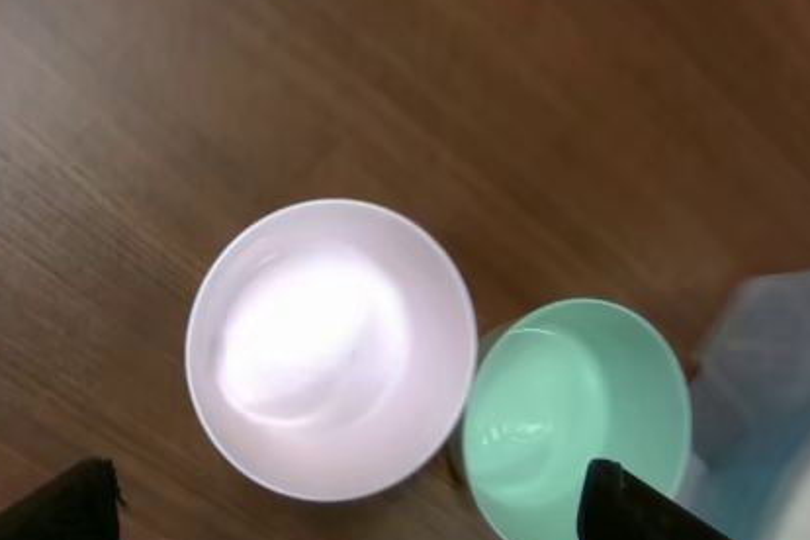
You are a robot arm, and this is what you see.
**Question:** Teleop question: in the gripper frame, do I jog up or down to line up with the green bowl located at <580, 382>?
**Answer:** Down.

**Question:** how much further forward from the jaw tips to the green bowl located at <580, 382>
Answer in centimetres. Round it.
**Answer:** 20 cm.

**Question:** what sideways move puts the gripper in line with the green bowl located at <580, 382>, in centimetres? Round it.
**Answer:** 12 cm right.

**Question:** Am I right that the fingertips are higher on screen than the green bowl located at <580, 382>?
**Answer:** No.

